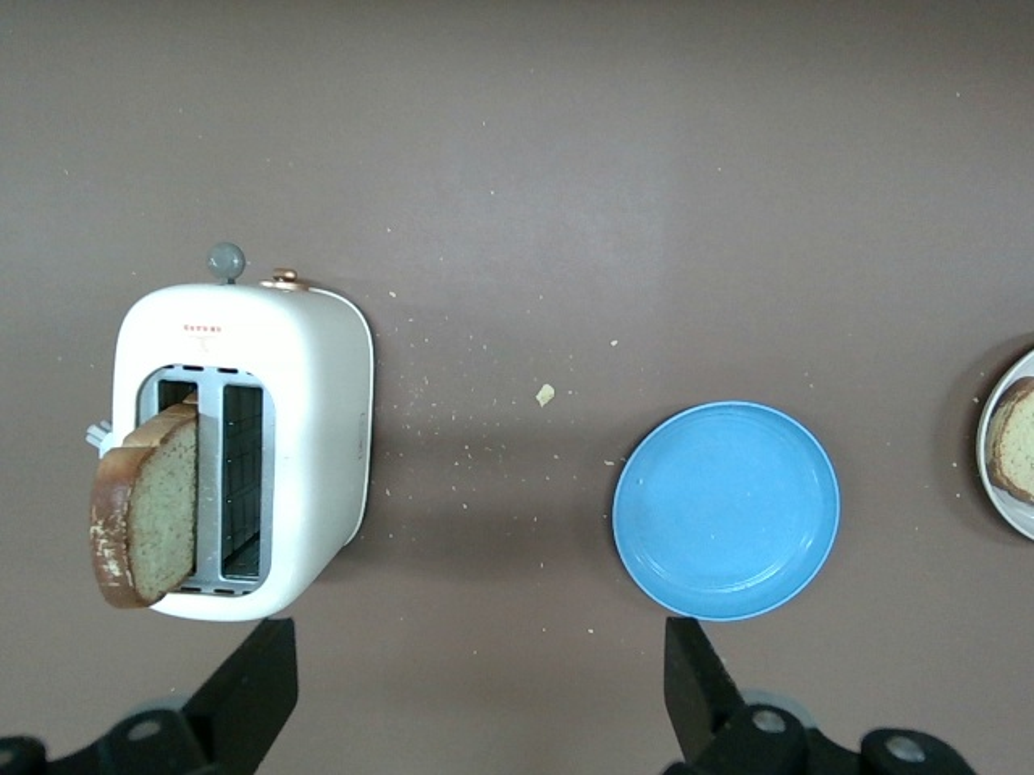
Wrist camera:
(1) Give me the signed offset of the toaster from the camera along each of the axes x right, y down, z forward, in millimeters.
Solution: (-153, -25, 386)
(2) in camera coordinates (x right, y down, z forward), what is the position of the bread slice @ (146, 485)? use millimeters.
Solution: (-208, 50, 344)
